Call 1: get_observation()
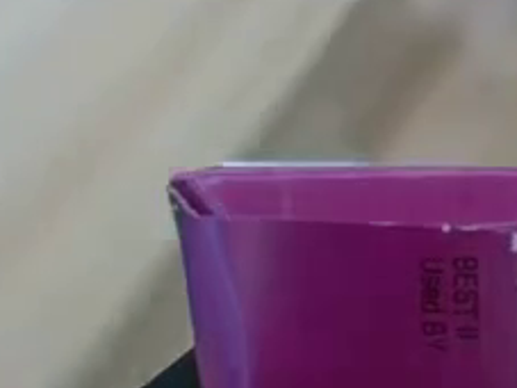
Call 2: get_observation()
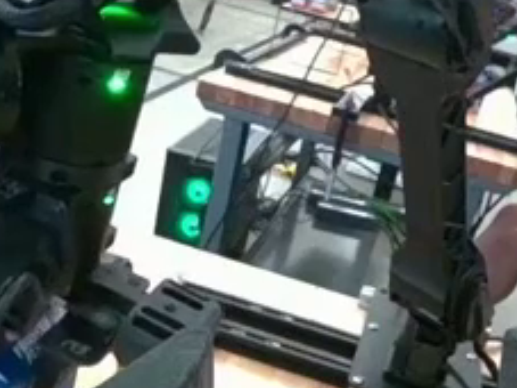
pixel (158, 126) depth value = 3973mm
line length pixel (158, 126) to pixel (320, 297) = 3222mm
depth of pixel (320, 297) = 842mm
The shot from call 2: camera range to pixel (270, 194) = 2541mm
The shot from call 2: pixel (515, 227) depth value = 1935mm
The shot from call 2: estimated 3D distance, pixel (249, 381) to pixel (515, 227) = 1438mm
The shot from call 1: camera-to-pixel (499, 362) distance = 60mm
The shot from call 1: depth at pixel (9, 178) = 392mm
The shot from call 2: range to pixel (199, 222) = 2223mm
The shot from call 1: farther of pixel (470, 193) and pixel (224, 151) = pixel (224, 151)
